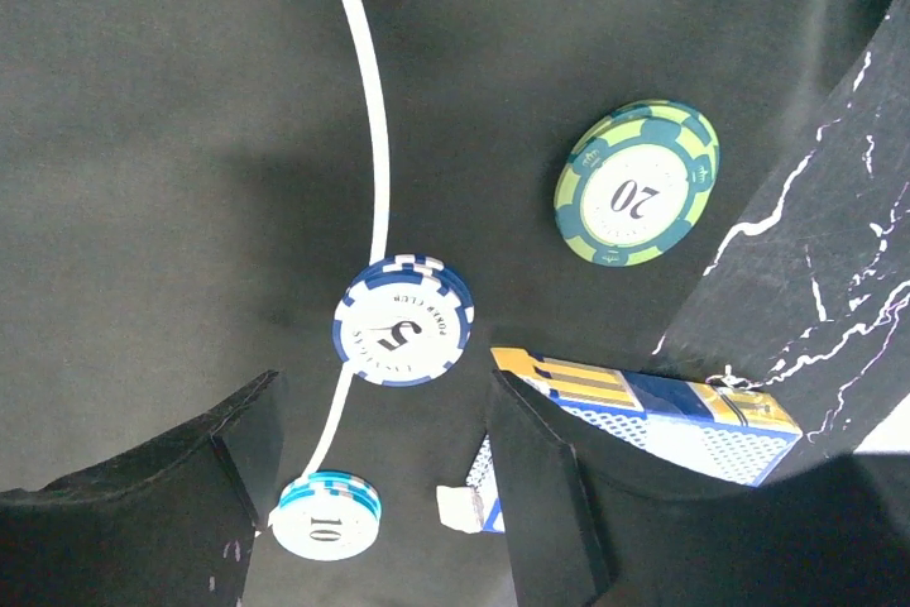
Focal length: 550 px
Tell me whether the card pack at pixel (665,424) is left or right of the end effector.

Hmm, right.

